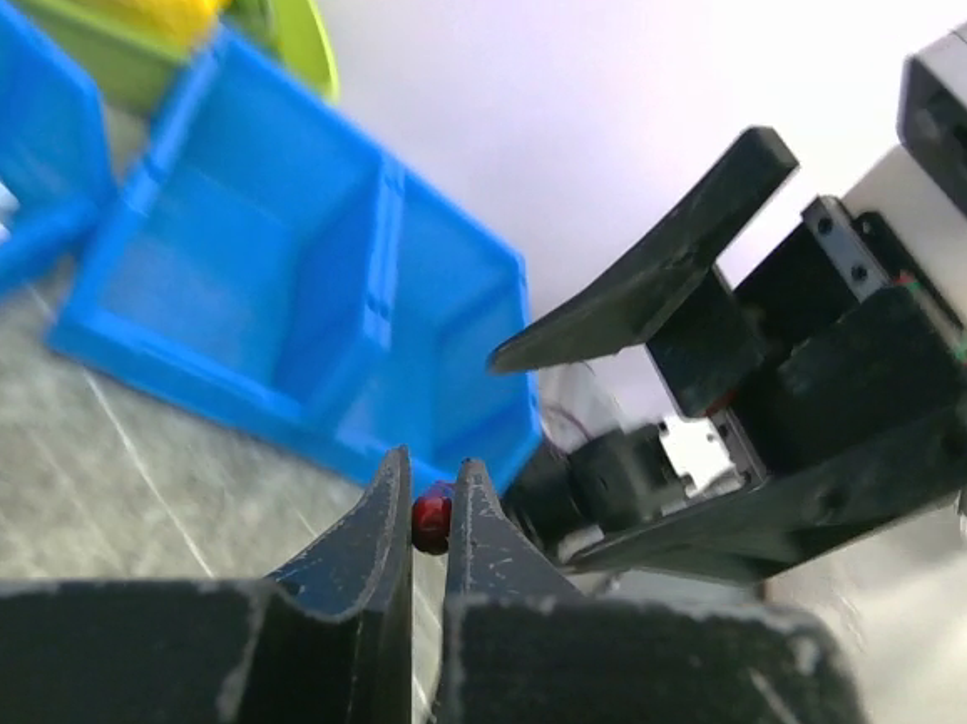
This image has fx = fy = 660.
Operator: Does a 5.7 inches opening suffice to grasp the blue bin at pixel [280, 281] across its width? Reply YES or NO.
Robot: NO
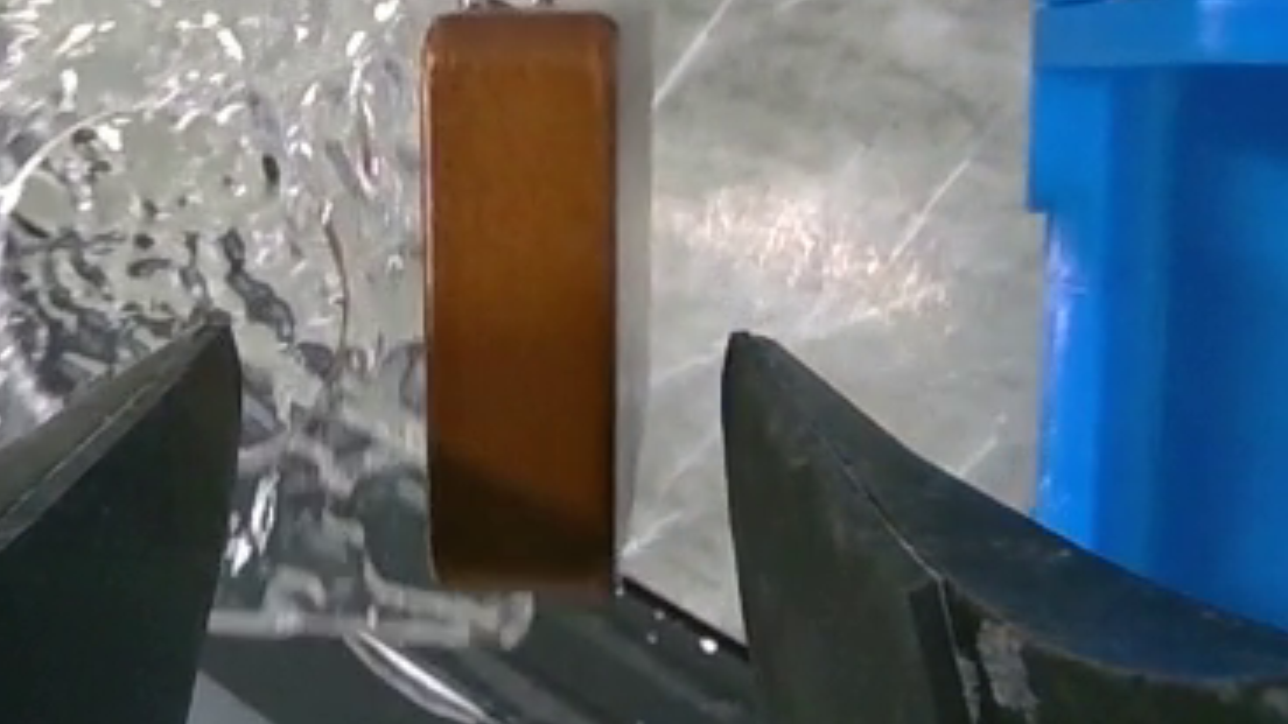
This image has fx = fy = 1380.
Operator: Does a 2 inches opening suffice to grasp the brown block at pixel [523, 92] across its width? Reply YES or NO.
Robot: YES
